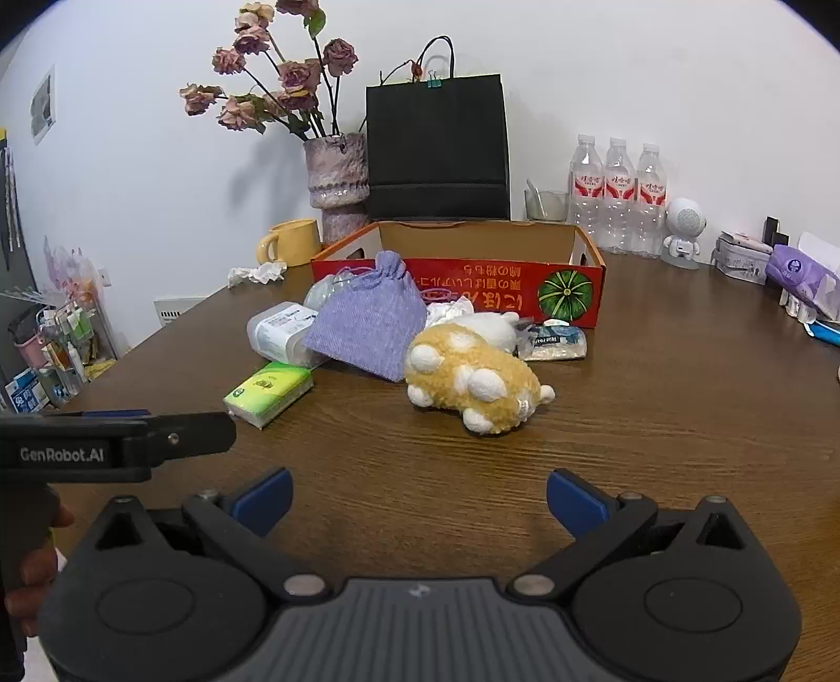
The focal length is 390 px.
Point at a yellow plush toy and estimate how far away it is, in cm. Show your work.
Position in the image: (453, 370)
Opposite edges: (408, 351), (535, 410)
Size in pixels = √((535 - 408)² + (410 - 351)²) = 140 px
Physical size ≈ 9.8 cm
Distance = focal length · physical size / size in pixels = 390 · 9.8 / 140 = 27.3 cm
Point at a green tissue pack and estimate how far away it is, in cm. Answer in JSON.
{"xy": [278, 384], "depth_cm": 31.2}
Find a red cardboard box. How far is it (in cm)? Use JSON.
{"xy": [541, 270], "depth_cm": 37.4}
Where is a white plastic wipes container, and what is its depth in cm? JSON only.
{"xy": [275, 332], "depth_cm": 35.1}
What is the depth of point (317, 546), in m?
0.206
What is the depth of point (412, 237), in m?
0.613
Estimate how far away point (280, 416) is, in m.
0.310
